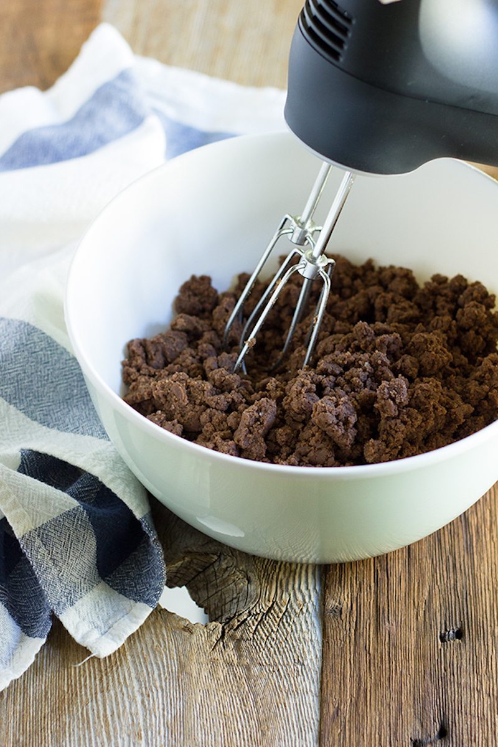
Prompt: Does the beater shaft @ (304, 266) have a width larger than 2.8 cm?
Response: Yes

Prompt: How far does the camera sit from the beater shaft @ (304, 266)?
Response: 74.4 cm

